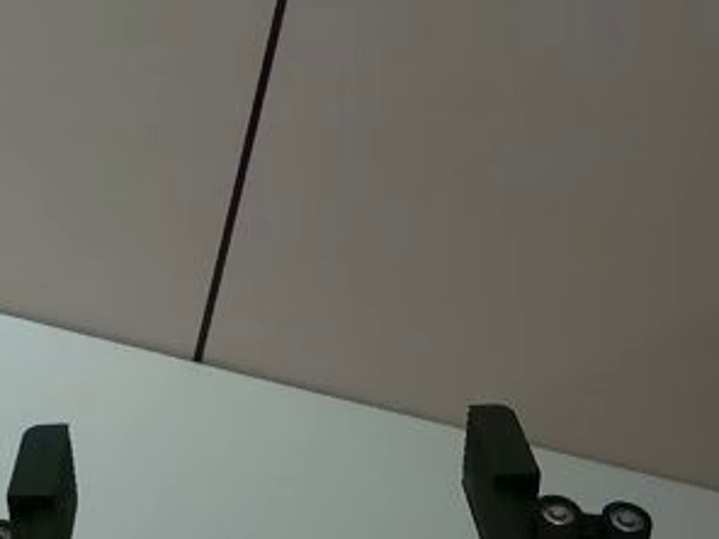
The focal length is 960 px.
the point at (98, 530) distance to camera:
40.6 cm
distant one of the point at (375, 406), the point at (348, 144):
the point at (375, 406)
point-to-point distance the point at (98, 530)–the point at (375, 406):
16.8 cm
